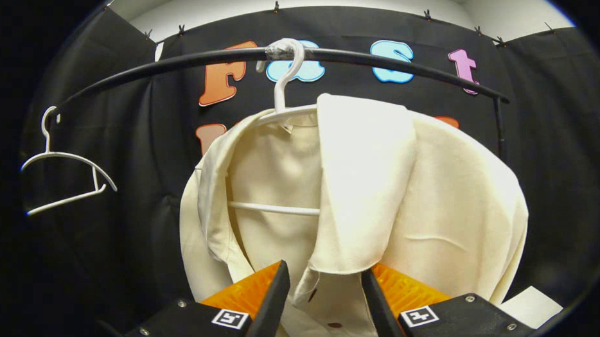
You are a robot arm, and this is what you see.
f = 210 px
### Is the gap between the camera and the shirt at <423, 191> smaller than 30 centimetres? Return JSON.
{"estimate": true}

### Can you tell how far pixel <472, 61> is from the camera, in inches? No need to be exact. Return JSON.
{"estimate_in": 25}

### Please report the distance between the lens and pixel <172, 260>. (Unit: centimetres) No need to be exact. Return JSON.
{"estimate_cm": 79}

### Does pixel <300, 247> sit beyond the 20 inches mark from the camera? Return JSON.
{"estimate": false}

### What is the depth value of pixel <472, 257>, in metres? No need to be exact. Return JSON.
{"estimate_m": 0.09}

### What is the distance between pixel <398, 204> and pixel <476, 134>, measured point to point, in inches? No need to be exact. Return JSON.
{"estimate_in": 38}

